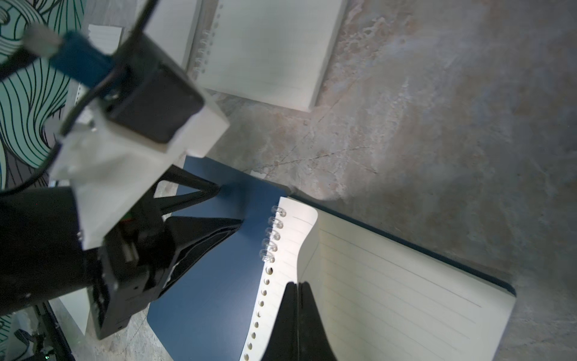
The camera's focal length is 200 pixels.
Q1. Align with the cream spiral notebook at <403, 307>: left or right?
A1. Right

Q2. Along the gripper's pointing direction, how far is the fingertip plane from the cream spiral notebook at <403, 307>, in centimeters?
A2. Approximately 2.2 cm

